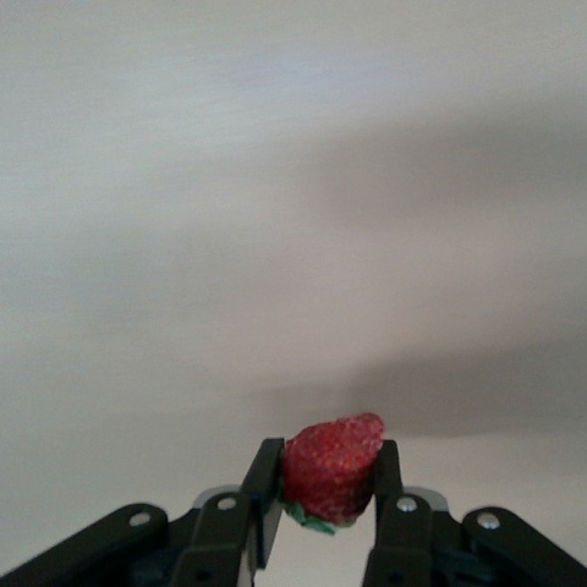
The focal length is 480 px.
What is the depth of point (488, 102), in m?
0.148
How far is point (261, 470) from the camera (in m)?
0.136
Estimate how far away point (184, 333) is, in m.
0.183
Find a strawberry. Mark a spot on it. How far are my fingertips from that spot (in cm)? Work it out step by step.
Where the fingertips would meet: at (331, 467), depth: about 16.4 cm
Strawberry: at (330, 457), depth: about 13.6 cm
Ahead = object depth - fingertip depth = 13.6 - 16.4 = -2.8 cm
Right of the fingertips: about 0.2 cm
Down from the fingertips: about -1.3 cm
Total distance = sqrt(ahead^2 + right^2 + down^2) = sqrt((-2.8)^2 + 0.2^2 + (-1.3)^2) = 3.1 cm
